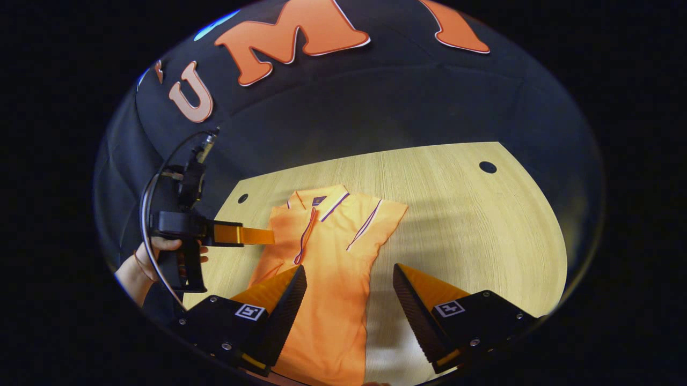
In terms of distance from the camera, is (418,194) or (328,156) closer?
(418,194)

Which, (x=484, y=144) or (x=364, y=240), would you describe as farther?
(x=484, y=144)

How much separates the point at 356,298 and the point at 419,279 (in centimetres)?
18.4

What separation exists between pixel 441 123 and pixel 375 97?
0.211 meters

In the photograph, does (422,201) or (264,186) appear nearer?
(422,201)

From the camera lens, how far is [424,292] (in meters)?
0.090

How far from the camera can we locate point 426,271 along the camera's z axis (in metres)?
0.242

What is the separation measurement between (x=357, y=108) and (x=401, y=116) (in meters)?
0.122

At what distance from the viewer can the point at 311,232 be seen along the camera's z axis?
1.250 feet

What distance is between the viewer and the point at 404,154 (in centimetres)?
49.4

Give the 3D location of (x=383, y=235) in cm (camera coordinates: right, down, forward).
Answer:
(7.7, 8.2, 31.9)

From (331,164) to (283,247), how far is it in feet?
1.136

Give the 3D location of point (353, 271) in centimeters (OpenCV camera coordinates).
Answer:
(1.9, 14.9, 28.4)

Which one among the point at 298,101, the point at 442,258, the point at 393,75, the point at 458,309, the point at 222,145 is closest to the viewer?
the point at 458,309

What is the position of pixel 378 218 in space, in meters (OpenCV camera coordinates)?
(0.072, 0.049, 0.354)

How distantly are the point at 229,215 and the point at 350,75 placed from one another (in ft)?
2.116

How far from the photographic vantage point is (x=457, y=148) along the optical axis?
17.42 inches

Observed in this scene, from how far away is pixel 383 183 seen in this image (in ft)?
1.424

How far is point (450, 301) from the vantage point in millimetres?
72

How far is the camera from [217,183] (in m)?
0.665

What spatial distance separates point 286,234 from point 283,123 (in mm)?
364

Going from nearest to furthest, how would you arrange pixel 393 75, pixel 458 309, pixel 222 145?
pixel 458 309 → pixel 393 75 → pixel 222 145

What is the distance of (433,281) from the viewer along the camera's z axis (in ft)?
0.337
